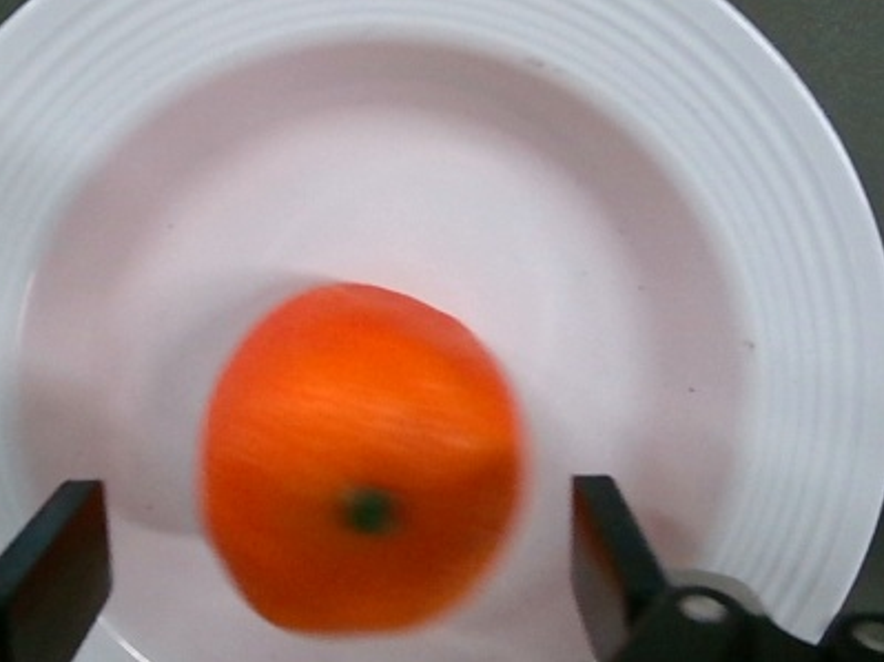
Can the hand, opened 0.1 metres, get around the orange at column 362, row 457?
yes
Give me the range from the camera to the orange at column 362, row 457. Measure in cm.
~14.8 centimetres
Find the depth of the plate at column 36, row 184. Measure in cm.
~18.6 centimetres
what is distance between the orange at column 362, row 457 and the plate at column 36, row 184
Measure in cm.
~9.5 centimetres
